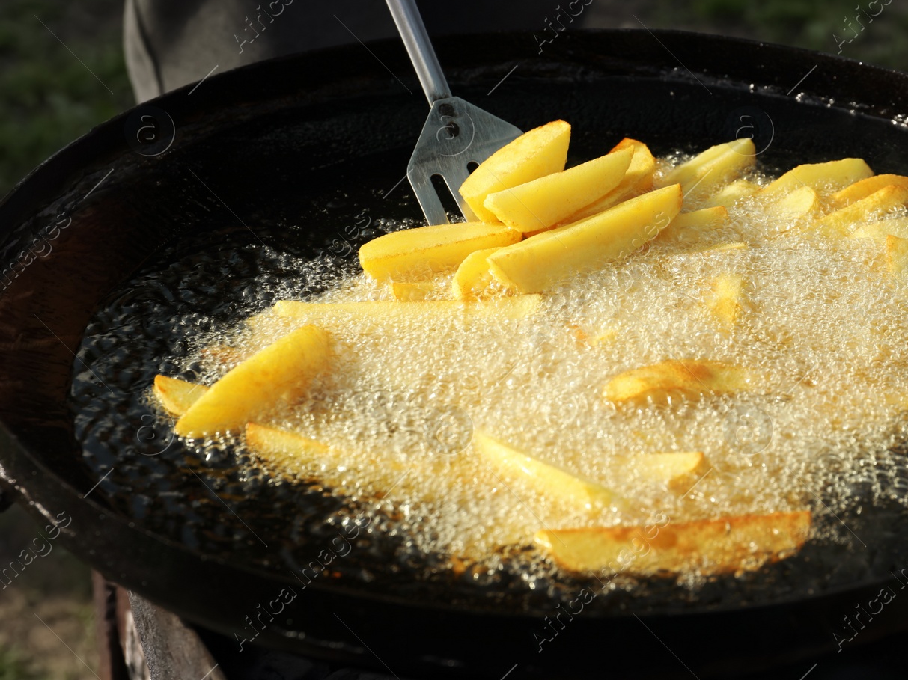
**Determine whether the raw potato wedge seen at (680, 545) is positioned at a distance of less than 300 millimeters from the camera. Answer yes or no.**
No.

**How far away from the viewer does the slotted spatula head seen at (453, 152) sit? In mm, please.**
760

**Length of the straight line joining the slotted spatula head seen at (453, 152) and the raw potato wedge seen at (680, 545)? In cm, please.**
28.1

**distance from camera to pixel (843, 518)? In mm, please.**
581

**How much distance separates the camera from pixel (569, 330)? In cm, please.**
66.0

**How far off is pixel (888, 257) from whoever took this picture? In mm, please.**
705

